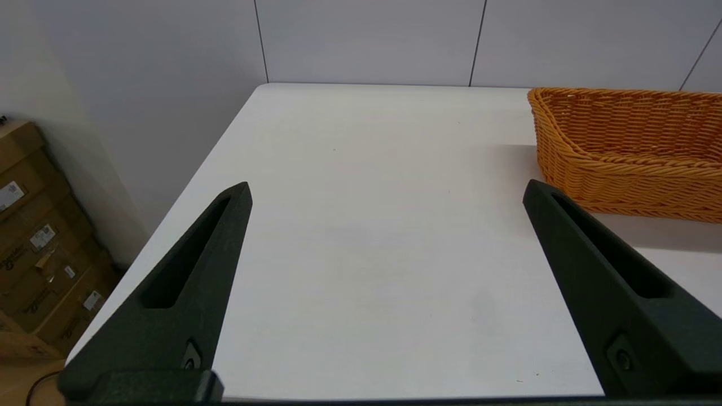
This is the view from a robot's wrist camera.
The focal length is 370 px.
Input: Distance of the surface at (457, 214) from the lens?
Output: 43.1 centimeters
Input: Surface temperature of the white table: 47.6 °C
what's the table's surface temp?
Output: 47.6 °C
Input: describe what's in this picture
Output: Two dark gripper fingers are open over a mostly bare white table, with a brown wicker basket at the right and stacked cardboard boxes on the left.
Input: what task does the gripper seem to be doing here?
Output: No clear task is underway; the open, empty gripper is just over a white table with a wicker basket off to the right.
